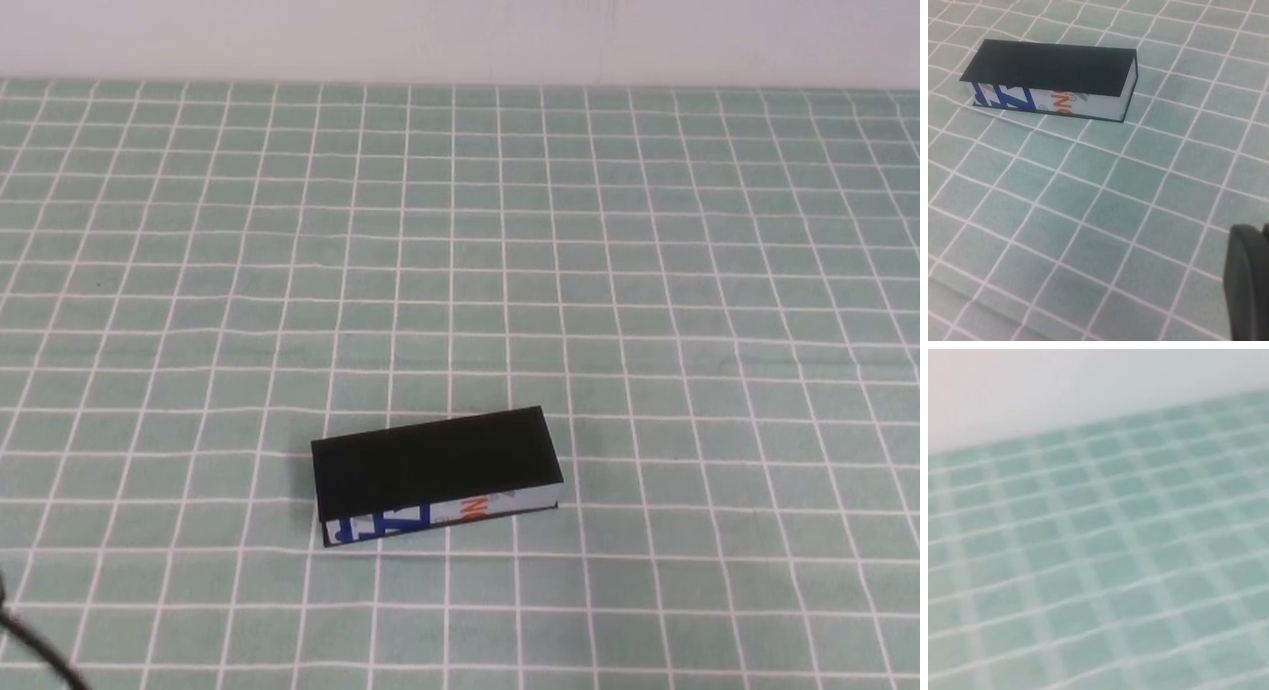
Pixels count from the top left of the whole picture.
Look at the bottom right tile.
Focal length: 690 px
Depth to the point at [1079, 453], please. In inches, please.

I'd say 28.7 inches.

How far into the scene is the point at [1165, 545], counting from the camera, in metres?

About 0.586 metres.

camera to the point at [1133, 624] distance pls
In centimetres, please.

It's roughly 51.2 centimetres from the lens.

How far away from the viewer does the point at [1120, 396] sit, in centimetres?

Looks like 77.1 centimetres.

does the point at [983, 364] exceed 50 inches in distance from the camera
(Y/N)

N

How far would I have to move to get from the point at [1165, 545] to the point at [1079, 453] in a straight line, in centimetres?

I get 18.6 centimetres.

